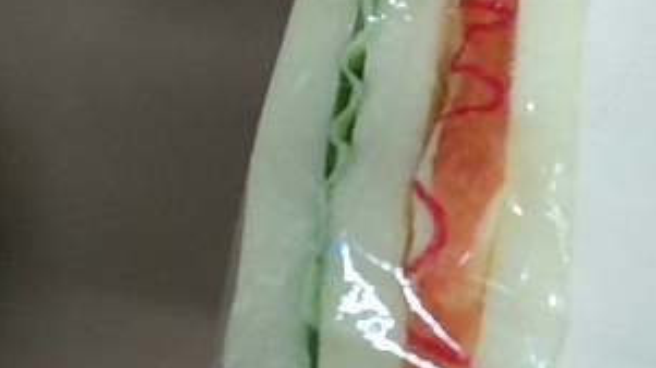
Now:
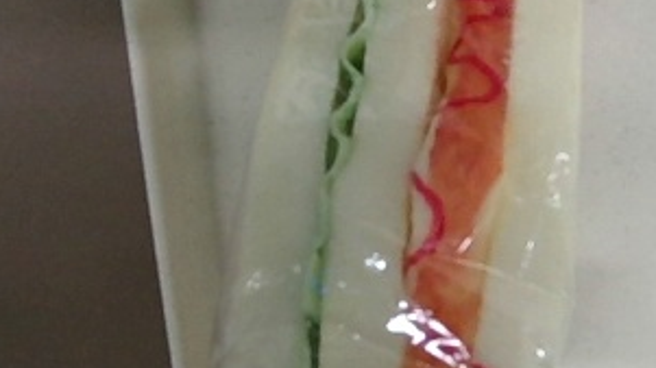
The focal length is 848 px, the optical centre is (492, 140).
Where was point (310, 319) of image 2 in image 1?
moved
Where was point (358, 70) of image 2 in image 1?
moved
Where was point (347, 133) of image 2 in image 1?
moved
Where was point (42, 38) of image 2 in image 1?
hidden
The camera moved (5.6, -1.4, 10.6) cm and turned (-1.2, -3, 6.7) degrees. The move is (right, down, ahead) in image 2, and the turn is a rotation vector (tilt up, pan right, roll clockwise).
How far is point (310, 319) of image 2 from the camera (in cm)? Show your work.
In image 1: it moved, so can't triangulate
Depth ≈ 11.4 cm
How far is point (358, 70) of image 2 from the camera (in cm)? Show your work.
In image 1: it moved, so can't triangulate
Depth ≈ 13.2 cm
